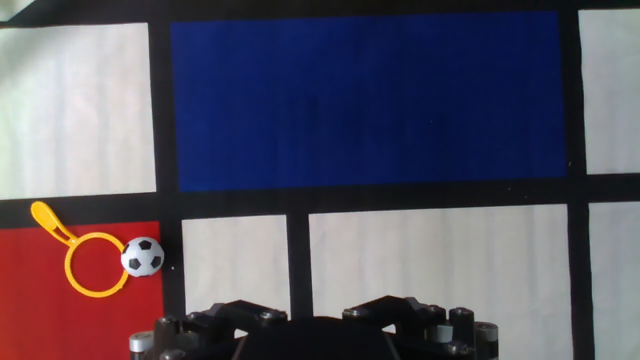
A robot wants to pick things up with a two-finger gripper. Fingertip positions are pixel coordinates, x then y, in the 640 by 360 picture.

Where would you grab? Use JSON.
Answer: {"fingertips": [[136, 226], [162, 282]]}

